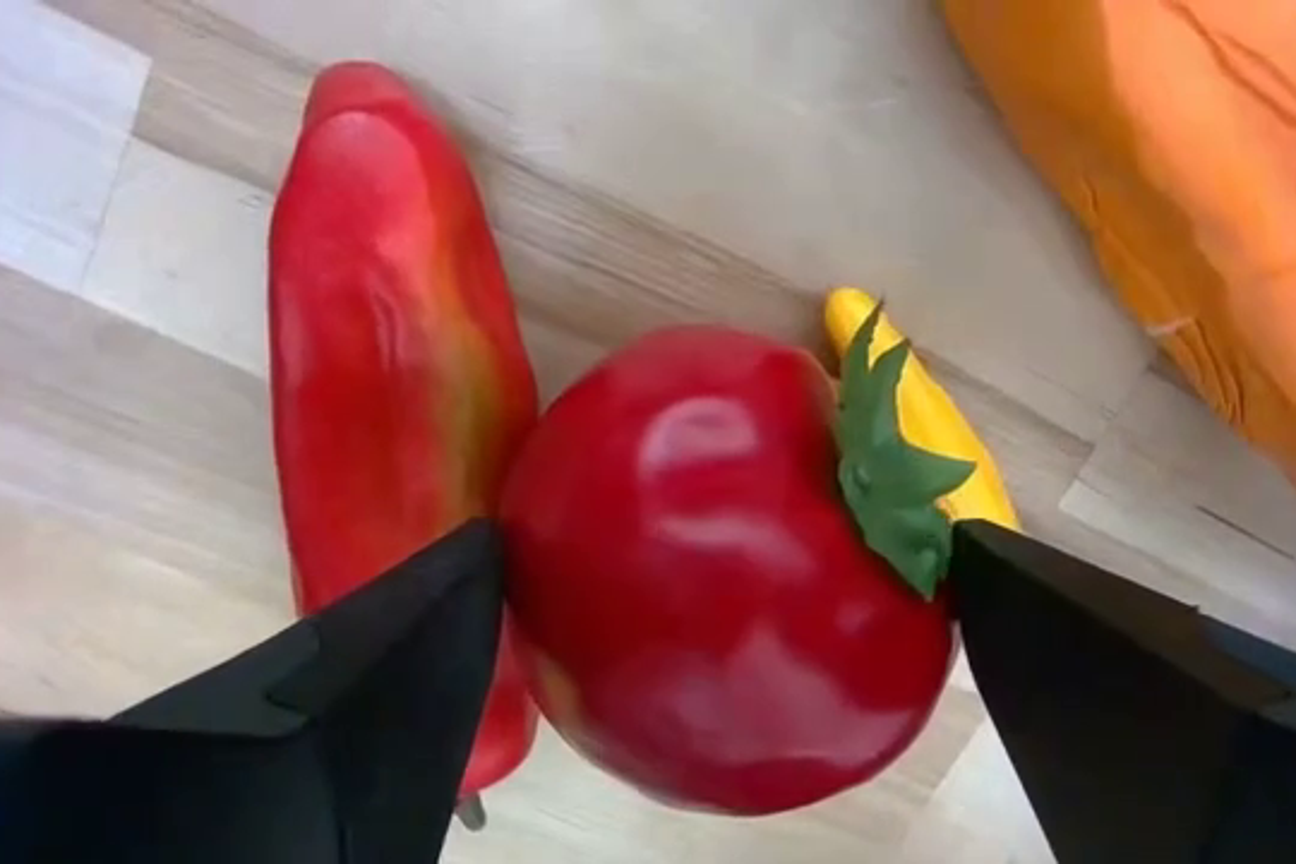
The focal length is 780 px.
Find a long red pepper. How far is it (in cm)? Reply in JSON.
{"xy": [390, 361], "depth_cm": 11.5}
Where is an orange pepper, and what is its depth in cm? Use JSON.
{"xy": [1208, 241], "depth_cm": 11.4}
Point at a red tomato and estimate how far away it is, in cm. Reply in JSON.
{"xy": [714, 598], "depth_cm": 9.0}
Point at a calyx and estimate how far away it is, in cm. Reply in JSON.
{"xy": [891, 469], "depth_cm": 9.6}
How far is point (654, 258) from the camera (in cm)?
14.0
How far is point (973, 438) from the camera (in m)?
0.135
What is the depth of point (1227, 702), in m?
0.063
